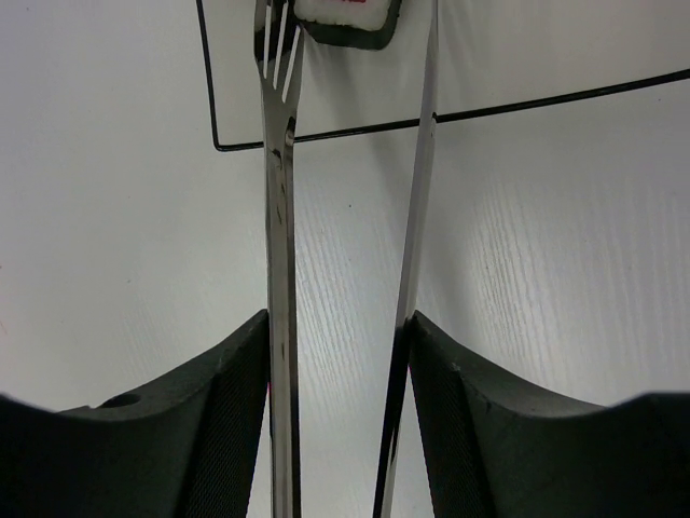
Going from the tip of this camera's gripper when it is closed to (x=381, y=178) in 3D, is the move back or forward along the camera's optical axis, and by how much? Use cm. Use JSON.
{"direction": "forward", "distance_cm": 6.8}

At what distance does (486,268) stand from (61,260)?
0.269 metres

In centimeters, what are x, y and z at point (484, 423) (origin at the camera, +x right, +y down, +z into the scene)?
(2.3, 2.6, 6.8)

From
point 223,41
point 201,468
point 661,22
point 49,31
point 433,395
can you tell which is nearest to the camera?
point 201,468

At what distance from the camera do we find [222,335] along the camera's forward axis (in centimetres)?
26.1

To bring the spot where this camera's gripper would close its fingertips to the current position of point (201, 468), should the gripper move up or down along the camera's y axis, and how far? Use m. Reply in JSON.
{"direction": "down", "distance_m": 0.017}

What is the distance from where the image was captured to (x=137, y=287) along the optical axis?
10.59 inches

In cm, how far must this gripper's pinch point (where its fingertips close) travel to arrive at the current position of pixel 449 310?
9.5

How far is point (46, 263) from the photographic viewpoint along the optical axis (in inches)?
11.11

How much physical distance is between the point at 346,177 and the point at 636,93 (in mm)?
136

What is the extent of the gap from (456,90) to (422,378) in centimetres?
14.1

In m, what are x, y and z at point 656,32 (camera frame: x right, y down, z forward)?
(0.131, -0.095, 0.175)

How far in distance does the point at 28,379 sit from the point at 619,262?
393mm

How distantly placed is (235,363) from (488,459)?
58mm

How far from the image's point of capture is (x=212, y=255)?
0.251 meters

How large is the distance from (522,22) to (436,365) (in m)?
0.165

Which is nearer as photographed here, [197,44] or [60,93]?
[197,44]

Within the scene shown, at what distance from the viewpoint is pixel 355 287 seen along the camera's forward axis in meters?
0.234

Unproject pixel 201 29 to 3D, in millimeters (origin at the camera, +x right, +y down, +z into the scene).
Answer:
(-76, -123, 222)

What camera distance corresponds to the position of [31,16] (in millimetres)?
245

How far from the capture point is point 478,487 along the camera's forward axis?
2.82 inches

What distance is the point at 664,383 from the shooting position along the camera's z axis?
20.6 cm

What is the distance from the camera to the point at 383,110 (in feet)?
0.681

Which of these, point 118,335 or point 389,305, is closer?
point 389,305

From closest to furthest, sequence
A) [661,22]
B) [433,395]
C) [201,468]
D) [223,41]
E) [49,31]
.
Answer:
[201,468] → [433,395] → [661,22] → [223,41] → [49,31]

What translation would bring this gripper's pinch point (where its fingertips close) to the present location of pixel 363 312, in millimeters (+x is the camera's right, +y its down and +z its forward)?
(14, 8, 87)

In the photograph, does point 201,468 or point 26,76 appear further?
point 26,76
